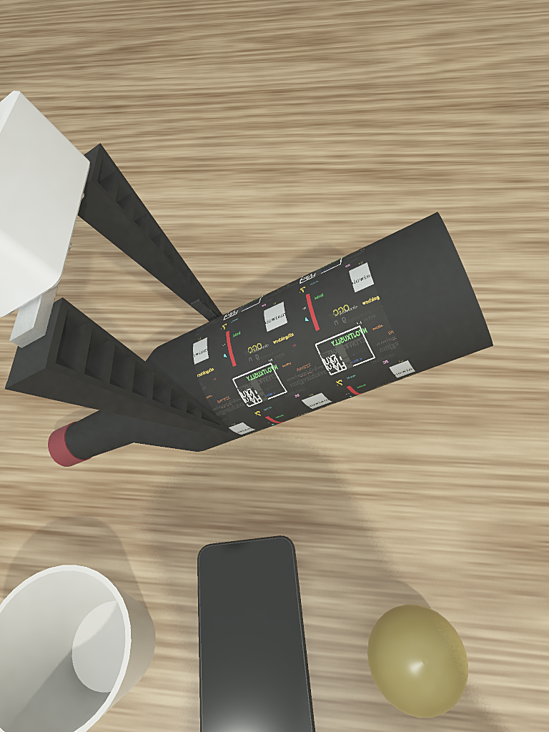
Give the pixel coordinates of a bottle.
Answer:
(309, 344)

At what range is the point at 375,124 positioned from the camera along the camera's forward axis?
1.813ft

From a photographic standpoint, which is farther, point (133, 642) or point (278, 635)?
point (278, 635)

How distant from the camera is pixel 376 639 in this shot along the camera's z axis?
0.910 ft

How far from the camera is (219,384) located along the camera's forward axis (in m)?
0.268

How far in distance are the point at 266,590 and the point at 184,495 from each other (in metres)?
0.094

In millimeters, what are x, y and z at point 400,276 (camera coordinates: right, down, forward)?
(60, -43, 229)

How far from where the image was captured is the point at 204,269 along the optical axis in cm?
47.5

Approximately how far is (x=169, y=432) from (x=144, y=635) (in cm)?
12.3

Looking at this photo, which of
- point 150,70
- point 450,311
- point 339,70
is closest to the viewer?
point 450,311

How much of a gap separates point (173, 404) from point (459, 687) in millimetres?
216

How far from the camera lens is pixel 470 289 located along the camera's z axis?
21.8 centimetres

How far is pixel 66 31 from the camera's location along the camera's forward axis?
2.366ft

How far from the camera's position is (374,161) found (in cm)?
52.3

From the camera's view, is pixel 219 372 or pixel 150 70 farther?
pixel 150 70

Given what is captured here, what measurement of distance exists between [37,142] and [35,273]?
0.063 m

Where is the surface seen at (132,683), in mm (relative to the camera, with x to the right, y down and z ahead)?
(-83, 186, 281)

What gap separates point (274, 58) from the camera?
25.01 inches
